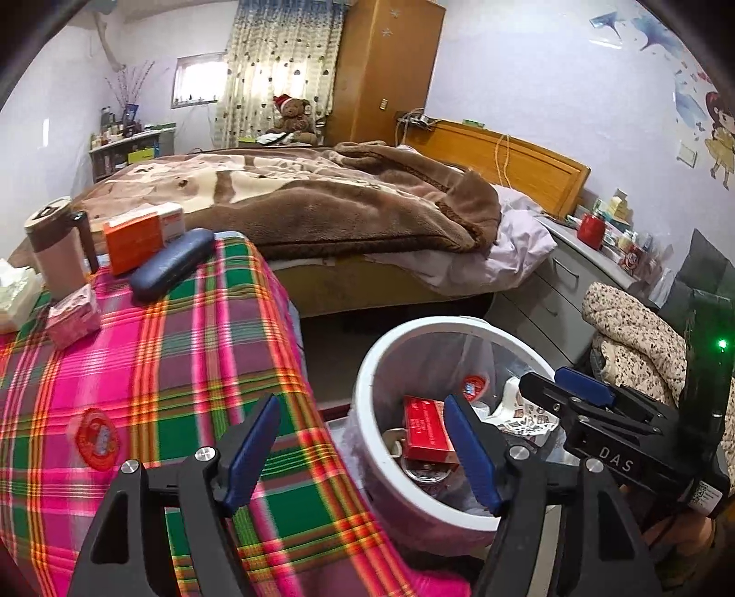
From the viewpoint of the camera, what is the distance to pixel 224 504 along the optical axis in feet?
0.188

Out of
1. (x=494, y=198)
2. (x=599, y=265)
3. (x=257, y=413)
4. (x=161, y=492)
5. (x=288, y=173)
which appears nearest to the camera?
(x=161, y=492)

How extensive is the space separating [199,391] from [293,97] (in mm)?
2714

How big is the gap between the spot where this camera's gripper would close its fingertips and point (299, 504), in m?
0.095

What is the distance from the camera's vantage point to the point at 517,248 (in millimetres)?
668

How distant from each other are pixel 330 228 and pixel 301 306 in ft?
0.640

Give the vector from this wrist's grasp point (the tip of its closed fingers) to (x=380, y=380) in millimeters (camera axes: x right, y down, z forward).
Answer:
(16, 22, 140)

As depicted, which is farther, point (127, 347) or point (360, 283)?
point (360, 283)

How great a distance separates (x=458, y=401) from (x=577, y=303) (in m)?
0.763

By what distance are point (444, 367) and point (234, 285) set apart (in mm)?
274

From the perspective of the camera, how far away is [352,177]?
3.511ft

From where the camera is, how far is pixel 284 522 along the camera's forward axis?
139 mm

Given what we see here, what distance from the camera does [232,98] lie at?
166.5 centimetres

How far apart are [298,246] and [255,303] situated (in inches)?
13.48

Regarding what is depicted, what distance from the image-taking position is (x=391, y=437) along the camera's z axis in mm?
263

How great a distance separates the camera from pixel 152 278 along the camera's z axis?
0.858ft

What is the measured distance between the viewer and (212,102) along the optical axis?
1650 millimetres

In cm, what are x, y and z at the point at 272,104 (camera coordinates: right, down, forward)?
(-81.6, -193.8, 186.2)

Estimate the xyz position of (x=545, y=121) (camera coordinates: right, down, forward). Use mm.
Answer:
(874, -964, 885)

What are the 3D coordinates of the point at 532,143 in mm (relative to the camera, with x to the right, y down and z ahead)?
(775, -823, 939)

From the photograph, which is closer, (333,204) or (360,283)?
(333,204)

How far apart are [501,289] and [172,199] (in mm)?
1037

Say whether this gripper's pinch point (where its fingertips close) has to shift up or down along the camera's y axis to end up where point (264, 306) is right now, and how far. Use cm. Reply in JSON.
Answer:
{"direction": "up", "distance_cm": 5.1}

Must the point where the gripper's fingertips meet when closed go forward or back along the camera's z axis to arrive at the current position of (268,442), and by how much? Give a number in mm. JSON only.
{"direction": "back", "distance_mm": 34}

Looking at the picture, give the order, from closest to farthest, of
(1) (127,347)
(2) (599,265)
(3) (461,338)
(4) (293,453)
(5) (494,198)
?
(4) (293,453)
(1) (127,347)
(3) (461,338)
(2) (599,265)
(5) (494,198)

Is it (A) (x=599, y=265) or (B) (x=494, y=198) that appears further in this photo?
(B) (x=494, y=198)

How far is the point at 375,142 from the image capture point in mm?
1699
